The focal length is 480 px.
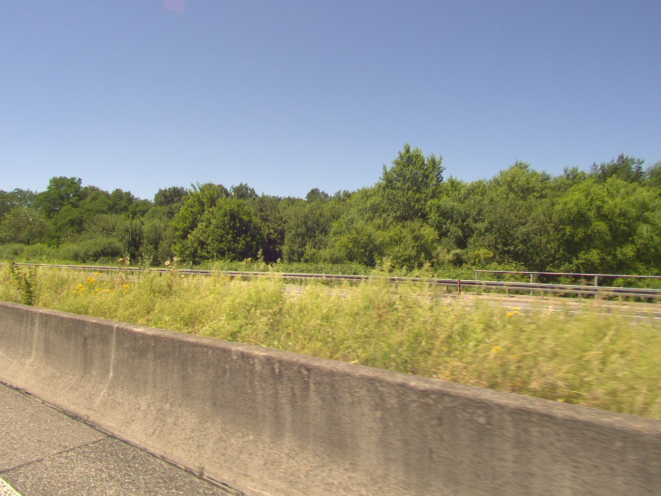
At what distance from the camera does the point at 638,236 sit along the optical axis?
36.6 meters

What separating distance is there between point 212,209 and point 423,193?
92.3 feet

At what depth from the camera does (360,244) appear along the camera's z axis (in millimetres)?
32950

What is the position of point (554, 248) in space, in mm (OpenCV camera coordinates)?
(16258, -25, 37364)

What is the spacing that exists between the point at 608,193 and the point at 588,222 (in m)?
3.48

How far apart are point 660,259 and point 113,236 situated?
67858 mm

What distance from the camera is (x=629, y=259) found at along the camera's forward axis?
36333 mm

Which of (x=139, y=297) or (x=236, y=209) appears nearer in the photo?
(x=139, y=297)

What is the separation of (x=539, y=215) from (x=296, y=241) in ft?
74.4

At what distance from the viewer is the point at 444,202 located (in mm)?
43281

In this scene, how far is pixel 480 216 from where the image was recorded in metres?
41.4

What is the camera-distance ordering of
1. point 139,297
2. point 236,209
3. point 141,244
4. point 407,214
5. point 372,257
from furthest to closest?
1. point 141,244
2. point 236,209
3. point 407,214
4. point 372,257
5. point 139,297

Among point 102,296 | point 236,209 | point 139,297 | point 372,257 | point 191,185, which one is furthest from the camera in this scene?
point 191,185

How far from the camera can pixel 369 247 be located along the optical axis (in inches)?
1305

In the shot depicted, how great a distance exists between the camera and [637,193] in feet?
128

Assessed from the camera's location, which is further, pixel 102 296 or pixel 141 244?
pixel 141 244

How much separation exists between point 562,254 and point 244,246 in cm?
3180

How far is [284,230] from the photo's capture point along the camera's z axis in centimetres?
6081

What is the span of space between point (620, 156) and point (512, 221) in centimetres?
3351

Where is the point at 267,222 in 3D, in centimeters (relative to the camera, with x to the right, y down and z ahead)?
(-826, -321, 6254)

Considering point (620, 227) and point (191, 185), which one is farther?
point (191, 185)

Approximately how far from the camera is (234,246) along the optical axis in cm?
5654

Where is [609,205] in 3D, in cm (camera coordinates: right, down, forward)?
(1927, -288, 3596)
